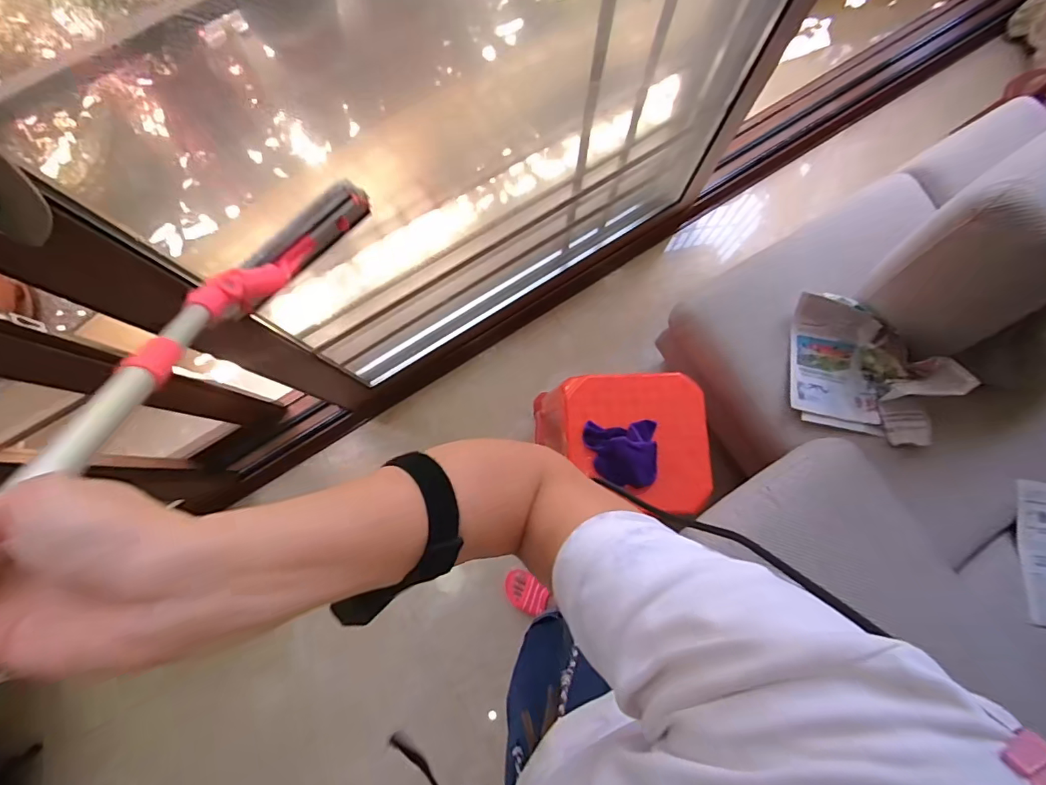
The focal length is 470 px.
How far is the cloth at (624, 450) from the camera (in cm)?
86.8
